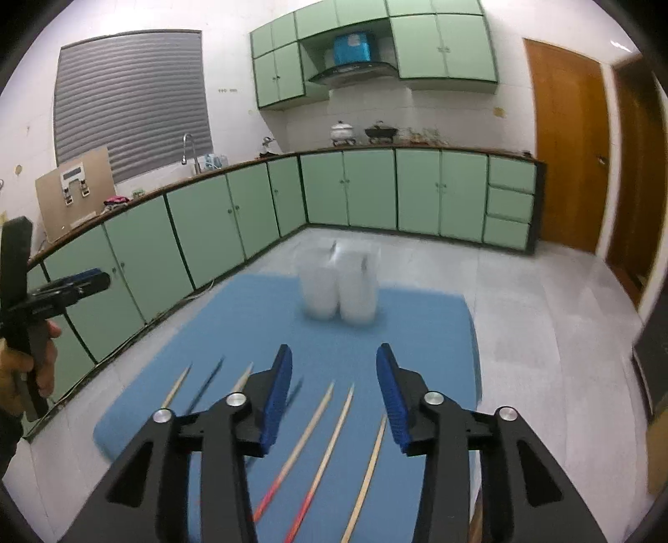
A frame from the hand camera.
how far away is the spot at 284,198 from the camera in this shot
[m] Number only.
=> 2.23
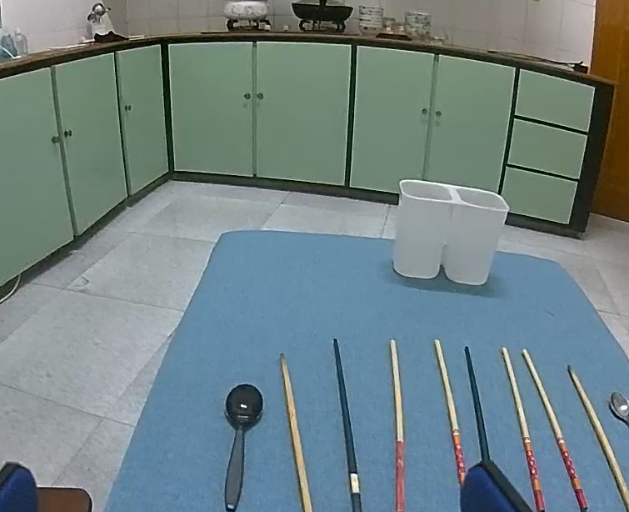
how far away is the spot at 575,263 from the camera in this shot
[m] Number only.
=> 2.09
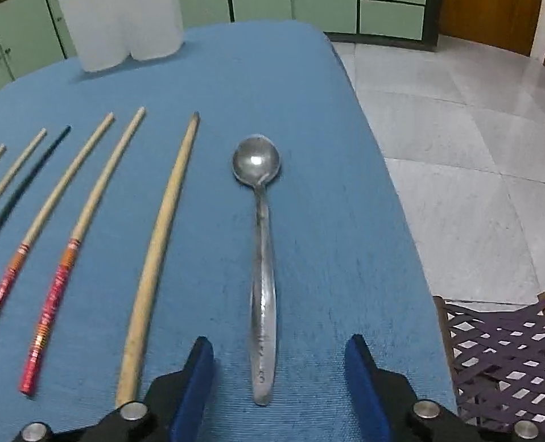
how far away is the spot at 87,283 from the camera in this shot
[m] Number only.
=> 0.16
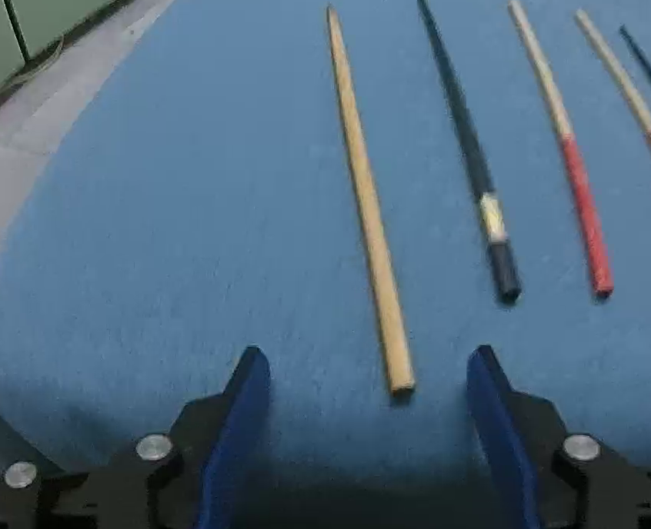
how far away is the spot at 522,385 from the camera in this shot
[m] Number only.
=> 0.13
